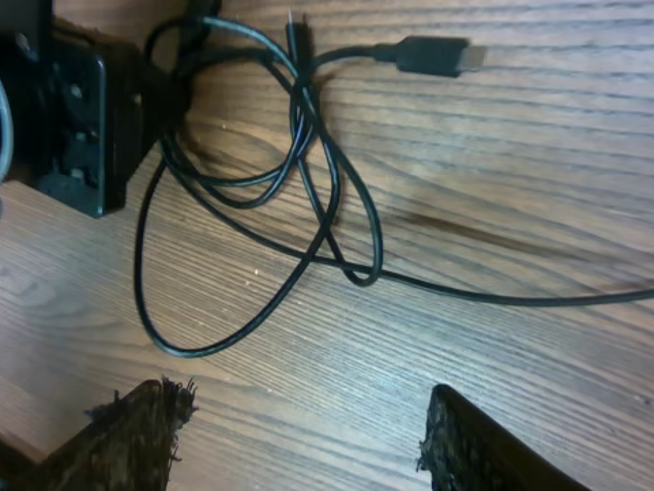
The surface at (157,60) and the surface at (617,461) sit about 328 mm from each other.
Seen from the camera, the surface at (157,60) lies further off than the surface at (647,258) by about 71 mm.
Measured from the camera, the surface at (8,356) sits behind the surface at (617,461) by 186 mm.
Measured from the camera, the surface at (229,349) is 295 mm away.
